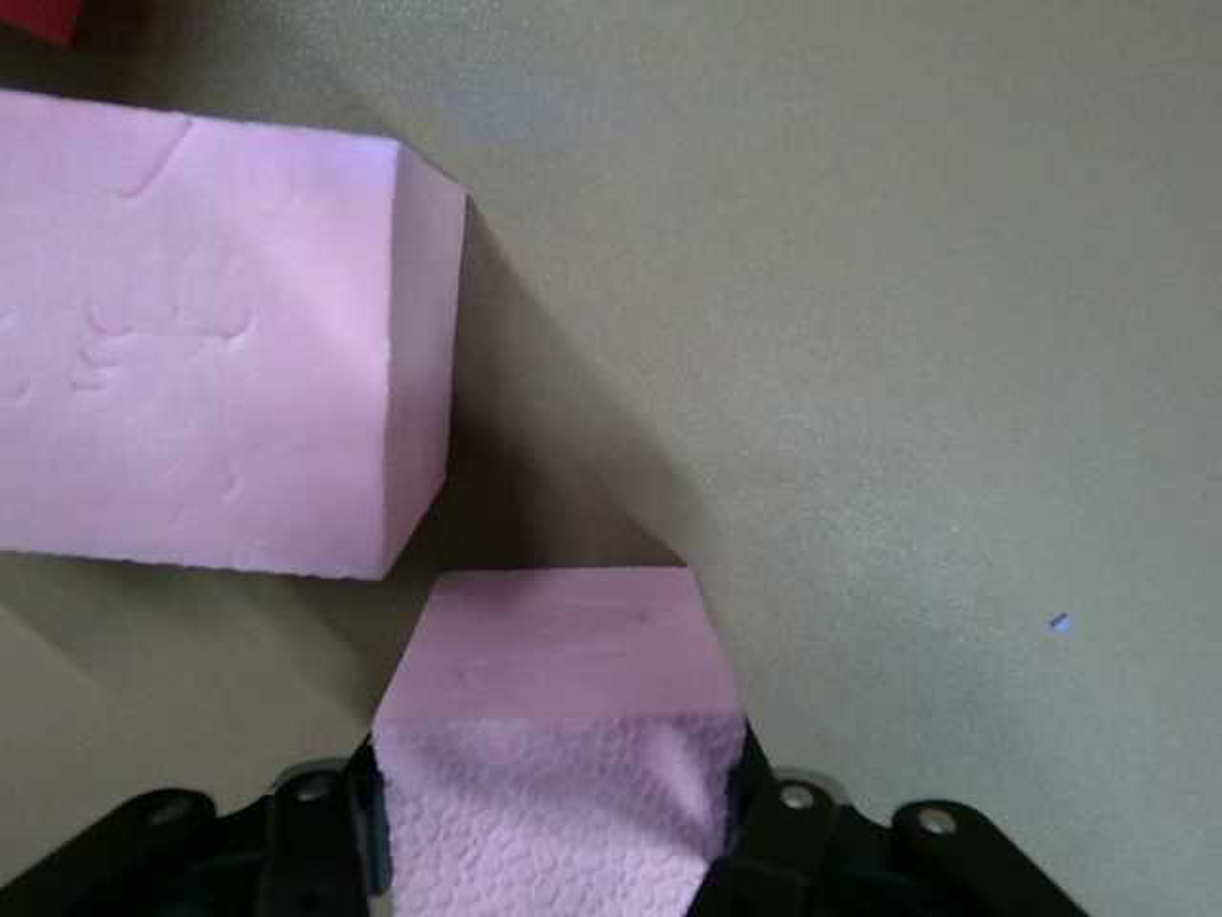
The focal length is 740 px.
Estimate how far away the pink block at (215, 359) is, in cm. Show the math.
Actual size ≈ 6.2 cm
Edges: (199, 564), (235, 122)
Size in the image = √((235 - 199)² + (564 - 122)²) = 443 px
Depth = focal length · actual size / size in the image = 740 · 6.2 / 443 = 10.4 cm
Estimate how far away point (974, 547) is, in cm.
18.1
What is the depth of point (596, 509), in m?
0.173
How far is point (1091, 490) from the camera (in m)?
0.178
